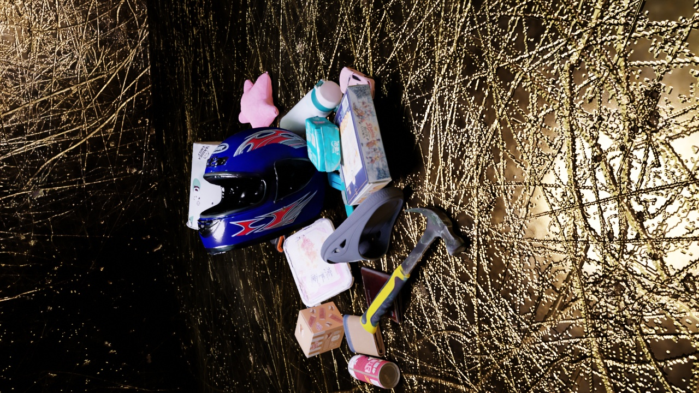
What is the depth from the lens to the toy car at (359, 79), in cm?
98.2
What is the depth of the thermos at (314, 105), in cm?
112.9
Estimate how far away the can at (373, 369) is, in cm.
107.8
